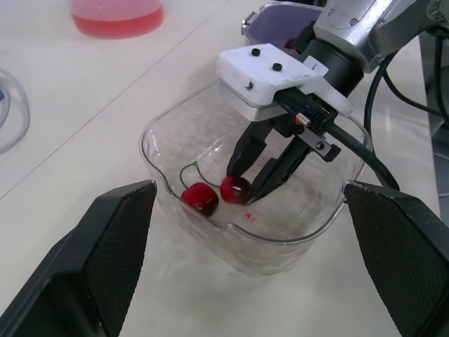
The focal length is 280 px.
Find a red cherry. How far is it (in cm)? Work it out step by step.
Location: (198, 196)
Opposite edges: (188, 188), (216, 207)
Apparent size = sqrt((216 - 188)^2 + (207 - 188)^2) = 34 px
Physical size: about 3.0 cm
Depth = focal length * physical size / apparent size = 280 * 3.0 / 34 = 24.7 cm
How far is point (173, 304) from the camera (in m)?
0.196
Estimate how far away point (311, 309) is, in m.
0.196
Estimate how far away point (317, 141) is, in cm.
16.6
